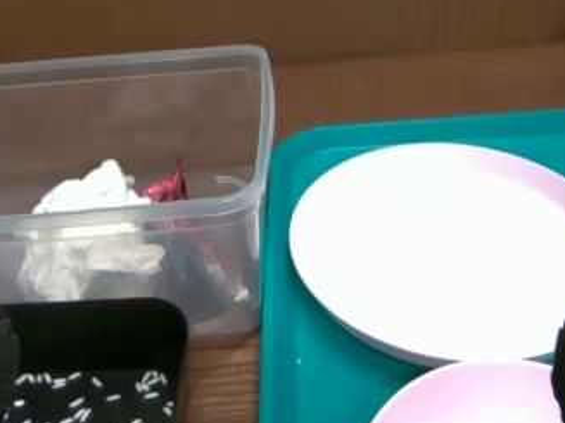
Estimate how far the white tissue sits to the left or right of the gripper tips. (in inches) Tell me briefly.
Roughly 3.8in to the left for the white tissue.
Can you tell me the distance from the gripper's fingers to the pinkish-white plate seen at (457, 249), in inches? Tell me briefly.
roughly 10.5in
how far till the fingertips are even with the teal tray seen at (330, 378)
(in inches) Tell me briefly.
The teal tray is 4.9in ahead.
Whether the teal tray is to the gripper's right. Write 1 for yes and 0 for no.
1
What is the remaining forward travel for the fingers to reach the white tissue, in inches? Tell me briefly.
Something like 5.3in.
